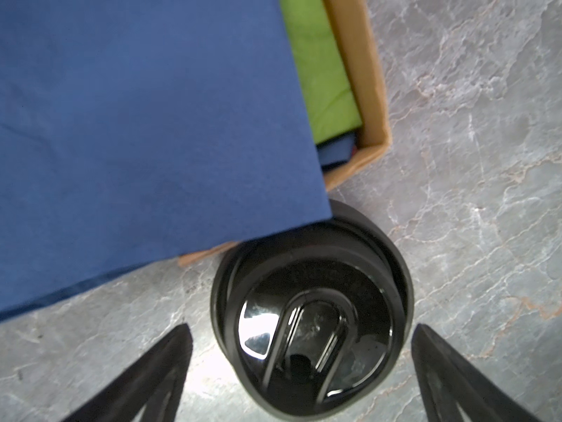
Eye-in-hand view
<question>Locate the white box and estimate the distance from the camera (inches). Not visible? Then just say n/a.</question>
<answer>n/a</answer>
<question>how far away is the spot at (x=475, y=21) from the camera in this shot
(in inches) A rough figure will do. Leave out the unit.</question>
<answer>4</answer>
